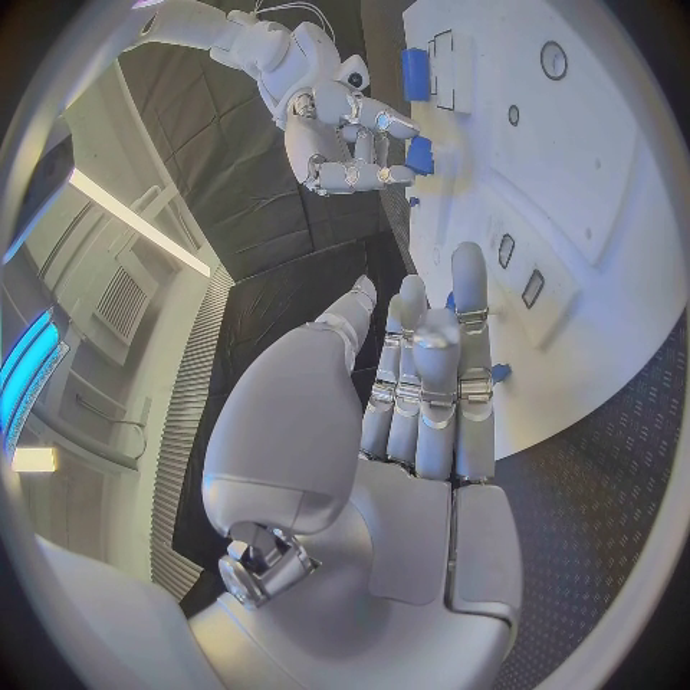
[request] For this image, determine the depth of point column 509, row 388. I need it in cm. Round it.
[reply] 15 centimetres
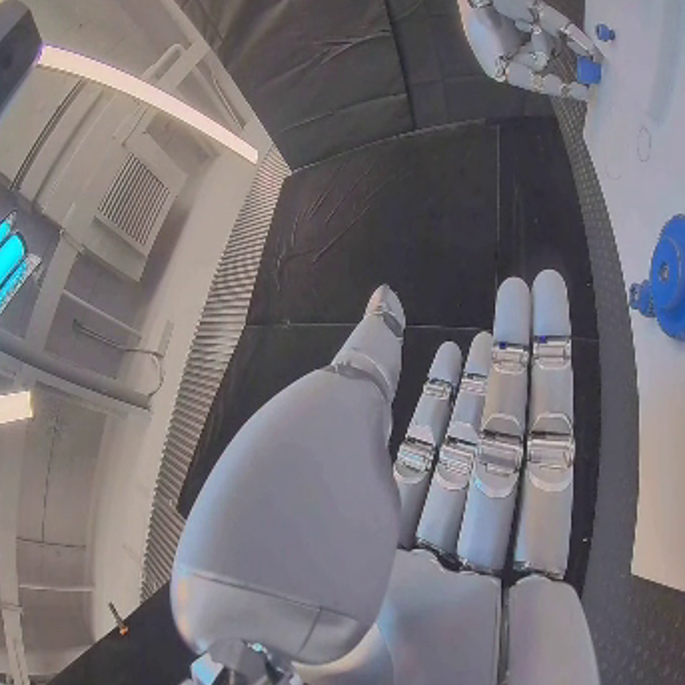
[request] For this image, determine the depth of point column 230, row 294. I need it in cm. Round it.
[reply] 140 centimetres
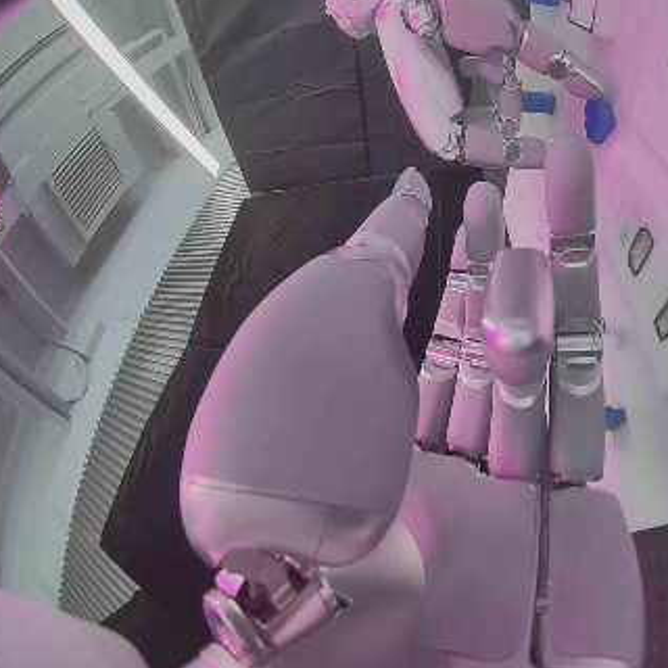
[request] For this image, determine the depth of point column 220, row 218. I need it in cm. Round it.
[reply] 153 centimetres
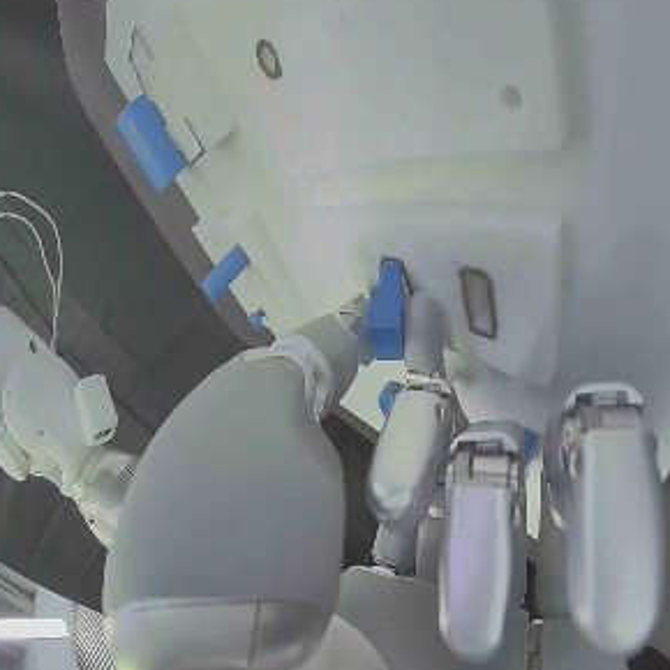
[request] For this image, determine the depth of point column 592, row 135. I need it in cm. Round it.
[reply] 5 centimetres
